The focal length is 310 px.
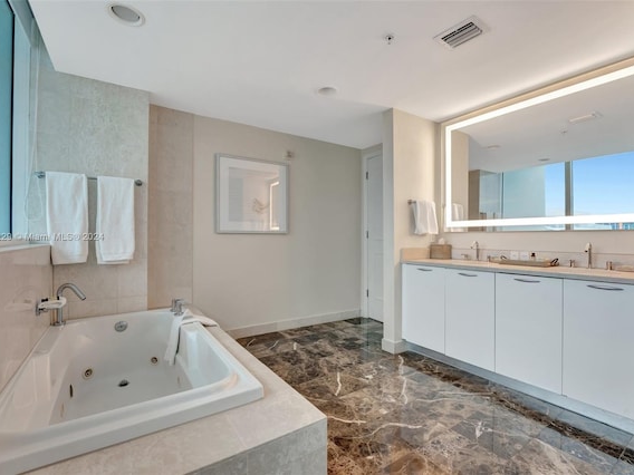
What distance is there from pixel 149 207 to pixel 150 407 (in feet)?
6.95

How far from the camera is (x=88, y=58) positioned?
6.80 ft

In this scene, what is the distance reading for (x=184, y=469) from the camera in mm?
865

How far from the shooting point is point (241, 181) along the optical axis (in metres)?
3.26

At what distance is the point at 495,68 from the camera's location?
85.1 inches

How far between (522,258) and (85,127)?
11.7 feet

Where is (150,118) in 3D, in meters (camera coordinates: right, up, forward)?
(-1.50, 1.07, 2.80)

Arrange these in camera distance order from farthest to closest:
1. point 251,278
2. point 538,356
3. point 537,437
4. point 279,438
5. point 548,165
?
point 251,278 → point 548,165 → point 538,356 → point 537,437 → point 279,438

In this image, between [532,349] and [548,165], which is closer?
[532,349]

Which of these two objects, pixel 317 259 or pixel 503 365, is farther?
pixel 317 259

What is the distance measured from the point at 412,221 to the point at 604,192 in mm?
1375

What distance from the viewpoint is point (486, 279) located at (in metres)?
2.30

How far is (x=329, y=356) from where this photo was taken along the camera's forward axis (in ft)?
9.18

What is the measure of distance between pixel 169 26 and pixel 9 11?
1.12m

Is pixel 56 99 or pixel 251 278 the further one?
pixel 251 278

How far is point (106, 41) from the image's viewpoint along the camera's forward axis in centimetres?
190

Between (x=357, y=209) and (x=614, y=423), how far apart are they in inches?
118

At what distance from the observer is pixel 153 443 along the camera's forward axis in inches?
38.5

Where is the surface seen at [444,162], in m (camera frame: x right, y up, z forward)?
(1.31, 0.77, 3.17)

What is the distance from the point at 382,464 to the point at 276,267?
7.56 feet

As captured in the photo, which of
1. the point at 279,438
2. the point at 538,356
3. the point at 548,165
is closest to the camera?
the point at 279,438

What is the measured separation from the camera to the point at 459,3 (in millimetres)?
1574

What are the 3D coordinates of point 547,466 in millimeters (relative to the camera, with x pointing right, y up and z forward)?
(1084, -1078, 1455)
